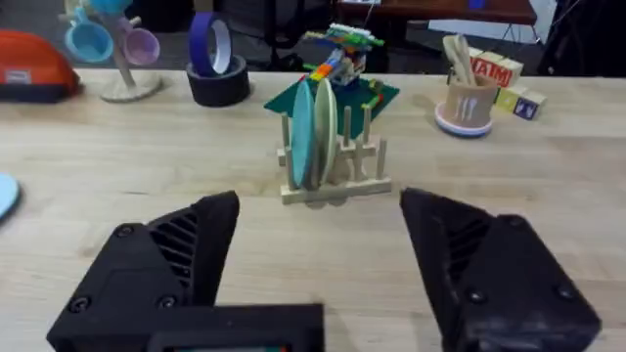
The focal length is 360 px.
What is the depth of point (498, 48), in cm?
266.6
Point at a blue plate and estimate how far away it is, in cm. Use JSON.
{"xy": [303, 128], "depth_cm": 36.3}
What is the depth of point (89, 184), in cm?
43.3
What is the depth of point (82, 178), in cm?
44.1
